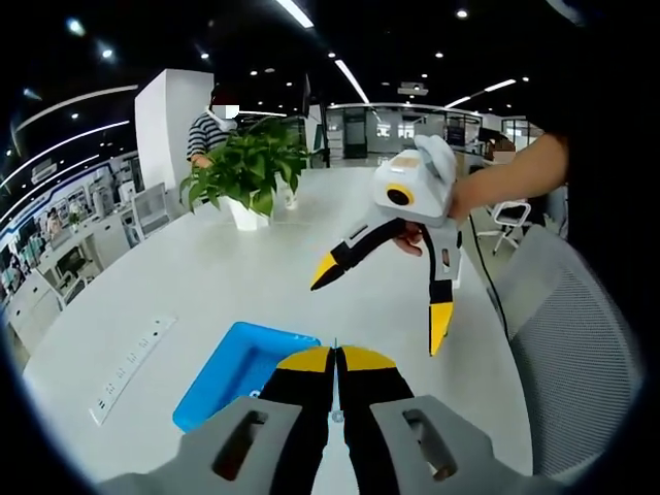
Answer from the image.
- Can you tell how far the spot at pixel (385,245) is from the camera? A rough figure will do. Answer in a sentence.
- The estimated depth of the spot at pixel (385,245) from the camera is 52cm.
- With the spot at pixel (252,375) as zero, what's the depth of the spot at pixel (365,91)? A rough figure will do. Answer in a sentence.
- The front-to-back separation from the spot at pixel (252,375) back to the spot at pixel (365,91) is 441cm.
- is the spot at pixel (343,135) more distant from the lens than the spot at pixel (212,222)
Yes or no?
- yes
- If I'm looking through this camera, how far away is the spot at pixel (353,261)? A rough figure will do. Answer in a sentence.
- The depth at the spot at pixel (353,261) is 25cm.
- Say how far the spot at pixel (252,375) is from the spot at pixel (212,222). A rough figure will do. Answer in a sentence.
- The 3D distance between the spot at pixel (252,375) and the spot at pixel (212,222) comes to 71cm.
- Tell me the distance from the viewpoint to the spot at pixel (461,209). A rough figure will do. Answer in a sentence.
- The spot at pixel (461,209) appears at a camera distance of 22cm.
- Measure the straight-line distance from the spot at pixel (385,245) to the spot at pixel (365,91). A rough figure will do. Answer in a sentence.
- Going straight from the spot at pixel (385,245) to the spot at pixel (365,91) covers 589cm.
